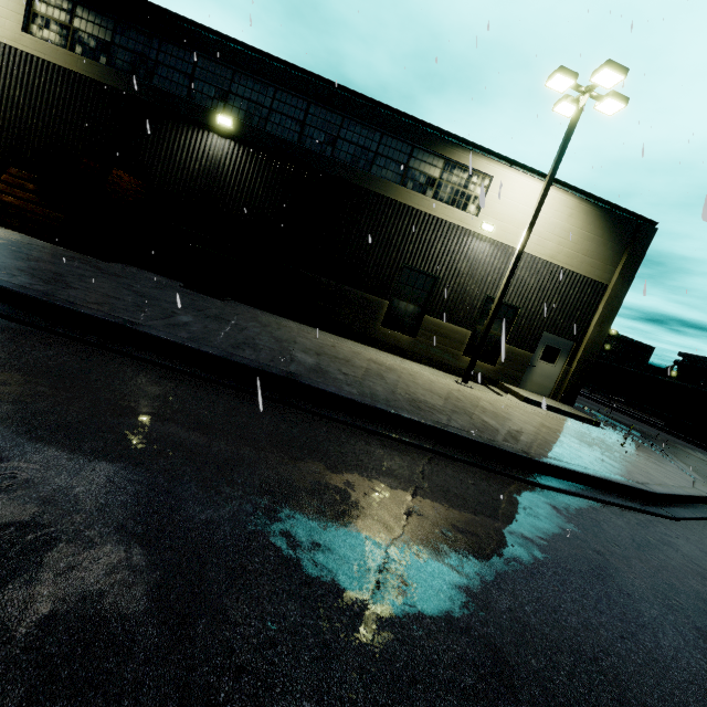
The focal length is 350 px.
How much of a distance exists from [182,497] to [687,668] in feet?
13.0

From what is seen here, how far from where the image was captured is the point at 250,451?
3.39m

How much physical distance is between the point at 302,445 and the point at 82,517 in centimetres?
209

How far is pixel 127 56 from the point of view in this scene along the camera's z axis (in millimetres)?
11594

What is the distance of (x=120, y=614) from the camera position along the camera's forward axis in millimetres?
1631

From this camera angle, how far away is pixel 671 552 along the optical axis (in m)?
4.75

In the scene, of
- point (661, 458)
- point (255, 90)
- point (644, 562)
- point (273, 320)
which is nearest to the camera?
point (644, 562)

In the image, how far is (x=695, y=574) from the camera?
14.3 feet

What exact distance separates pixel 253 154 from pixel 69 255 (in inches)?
265

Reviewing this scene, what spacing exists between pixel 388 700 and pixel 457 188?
14205 mm

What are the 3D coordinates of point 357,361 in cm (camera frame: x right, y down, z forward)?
(9, 20, 846)

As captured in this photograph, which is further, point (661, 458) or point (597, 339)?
point (597, 339)

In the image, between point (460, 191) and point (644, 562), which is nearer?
point (644, 562)

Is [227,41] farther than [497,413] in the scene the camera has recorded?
Yes

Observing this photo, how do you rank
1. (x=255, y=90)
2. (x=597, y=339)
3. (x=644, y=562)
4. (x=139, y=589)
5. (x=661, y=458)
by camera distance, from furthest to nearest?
1. (x=597, y=339)
2. (x=255, y=90)
3. (x=661, y=458)
4. (x=644, y=562)
5. (x=139, y=589)

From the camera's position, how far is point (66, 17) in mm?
11289

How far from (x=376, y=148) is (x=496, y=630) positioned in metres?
13.7

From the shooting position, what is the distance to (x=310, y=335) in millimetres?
9820

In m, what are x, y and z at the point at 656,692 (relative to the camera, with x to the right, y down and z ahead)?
(2.00, 2.23, 2.33)

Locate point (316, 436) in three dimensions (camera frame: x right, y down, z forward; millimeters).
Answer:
(-442, 997, 4227)

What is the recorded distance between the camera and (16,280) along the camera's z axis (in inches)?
204

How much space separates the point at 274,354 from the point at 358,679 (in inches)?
198

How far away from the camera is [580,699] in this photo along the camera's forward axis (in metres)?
2.07
